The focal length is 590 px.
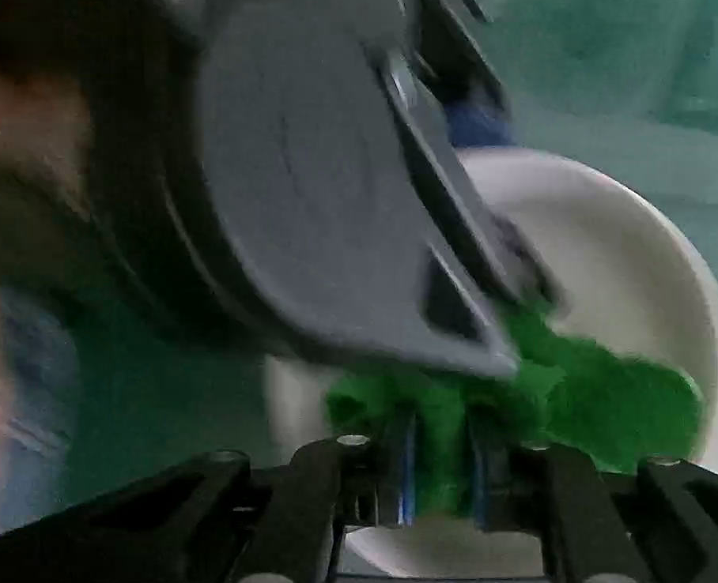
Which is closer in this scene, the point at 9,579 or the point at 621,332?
the point at 9,579

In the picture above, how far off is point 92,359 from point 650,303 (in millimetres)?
238

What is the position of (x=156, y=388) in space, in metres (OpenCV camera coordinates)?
(-0.091, 0.043, 0.252)

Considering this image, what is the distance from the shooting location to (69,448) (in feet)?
0.83

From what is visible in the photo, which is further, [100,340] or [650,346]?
[100,340]

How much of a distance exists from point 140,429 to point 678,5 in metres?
0.34

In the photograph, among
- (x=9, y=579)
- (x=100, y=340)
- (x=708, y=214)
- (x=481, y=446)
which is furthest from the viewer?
(x=100, y=340)

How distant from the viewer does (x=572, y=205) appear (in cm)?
15.5

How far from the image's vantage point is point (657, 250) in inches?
5.76

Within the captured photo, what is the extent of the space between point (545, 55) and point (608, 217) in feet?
0.45

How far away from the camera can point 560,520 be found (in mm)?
69

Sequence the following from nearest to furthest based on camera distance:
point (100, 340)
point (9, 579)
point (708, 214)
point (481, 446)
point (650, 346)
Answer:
point (9, 579), point (481, 446), point (650, 346), point (708, 214), point (100, 340)

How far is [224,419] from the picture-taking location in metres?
0.24

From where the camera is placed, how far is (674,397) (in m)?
0.12

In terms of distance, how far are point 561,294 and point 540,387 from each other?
0.04 metres

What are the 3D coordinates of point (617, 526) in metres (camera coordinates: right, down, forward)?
(0.032, 0.031, 0.067)

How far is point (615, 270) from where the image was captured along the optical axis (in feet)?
0.51

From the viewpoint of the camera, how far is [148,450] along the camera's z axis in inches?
9.70

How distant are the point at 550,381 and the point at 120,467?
0.20 meters

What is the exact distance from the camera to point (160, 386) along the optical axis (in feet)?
0.82

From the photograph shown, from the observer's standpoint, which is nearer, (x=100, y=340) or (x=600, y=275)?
(x=600, y=275)

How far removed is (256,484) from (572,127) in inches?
8.49

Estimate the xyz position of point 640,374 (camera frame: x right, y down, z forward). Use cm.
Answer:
(6.4, 2.0, 12.4)
